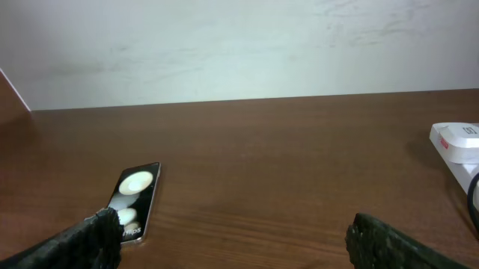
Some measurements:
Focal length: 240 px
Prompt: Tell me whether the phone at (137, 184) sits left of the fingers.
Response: Yes

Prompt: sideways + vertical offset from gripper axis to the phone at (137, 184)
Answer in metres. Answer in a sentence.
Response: The sideways and vertical offset from the gripper's axis to the phone at (137, 184) is 0.164 metres left and 0.167 metres down.

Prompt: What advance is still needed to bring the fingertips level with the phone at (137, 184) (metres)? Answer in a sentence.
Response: The gripper's remaining advance to be level with the phone at (137, 184) is 0.251 metres.

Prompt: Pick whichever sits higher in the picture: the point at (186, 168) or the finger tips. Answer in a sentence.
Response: In the picture, the point at (186, 168) appears higher than the finger tips.

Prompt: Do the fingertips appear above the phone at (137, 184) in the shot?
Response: No.

